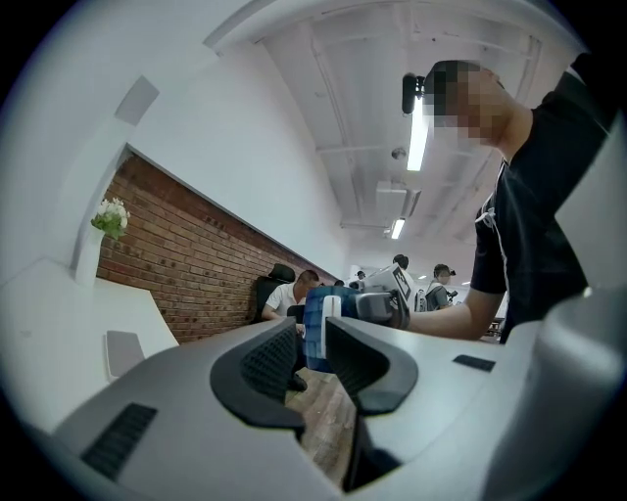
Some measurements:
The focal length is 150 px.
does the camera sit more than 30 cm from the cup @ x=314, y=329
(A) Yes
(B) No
B
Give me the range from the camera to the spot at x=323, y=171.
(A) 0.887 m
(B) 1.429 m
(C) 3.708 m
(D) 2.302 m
D
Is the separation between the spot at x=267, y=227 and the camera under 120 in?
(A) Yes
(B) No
A
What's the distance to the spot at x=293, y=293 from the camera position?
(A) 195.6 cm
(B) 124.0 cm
B
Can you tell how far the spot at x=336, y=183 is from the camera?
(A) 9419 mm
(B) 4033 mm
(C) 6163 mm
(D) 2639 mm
D
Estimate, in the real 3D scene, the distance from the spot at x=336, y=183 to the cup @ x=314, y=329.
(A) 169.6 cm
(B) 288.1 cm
B
